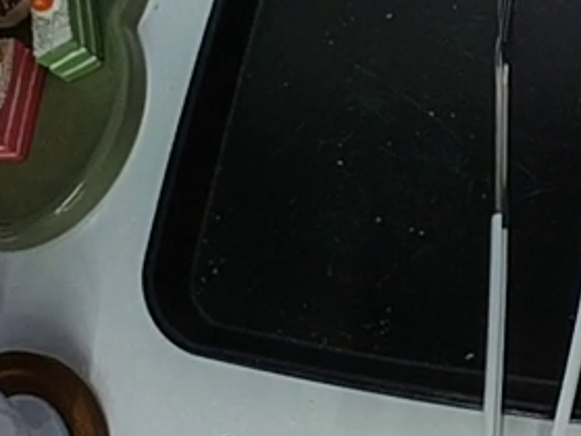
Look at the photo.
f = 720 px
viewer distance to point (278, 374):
30.7 cm
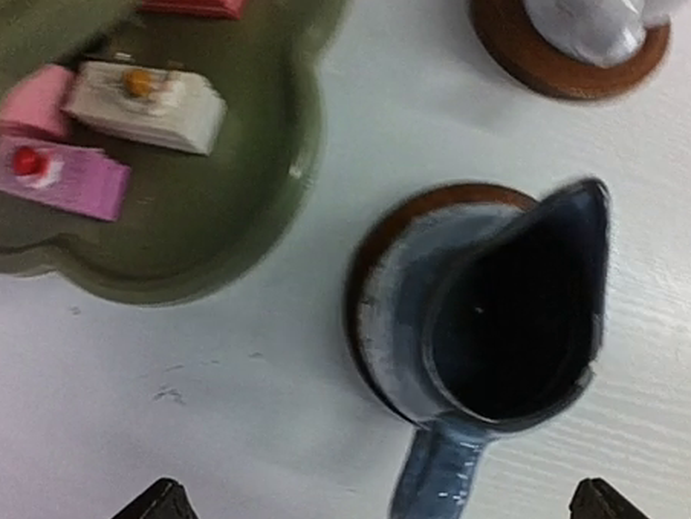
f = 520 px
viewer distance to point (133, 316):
23.2 cm
